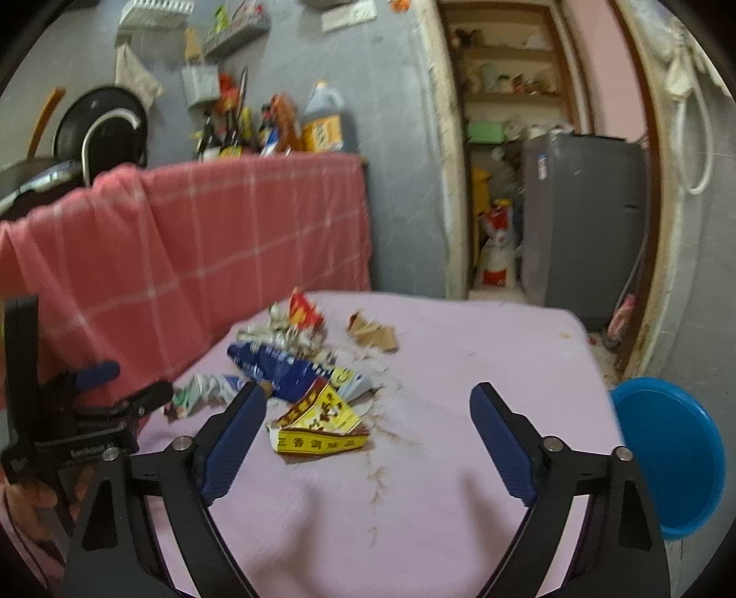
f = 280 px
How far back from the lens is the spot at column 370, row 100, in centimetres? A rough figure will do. 62 centimetres
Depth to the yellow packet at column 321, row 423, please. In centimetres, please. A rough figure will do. 18 centimetres
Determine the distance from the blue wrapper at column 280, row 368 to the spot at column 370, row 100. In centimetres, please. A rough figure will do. 73 centimetres
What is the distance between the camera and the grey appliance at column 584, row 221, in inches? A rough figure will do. 32 inches
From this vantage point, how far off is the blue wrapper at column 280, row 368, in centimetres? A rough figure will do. 25 centimetres
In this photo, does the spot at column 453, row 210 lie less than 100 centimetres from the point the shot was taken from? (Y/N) Y
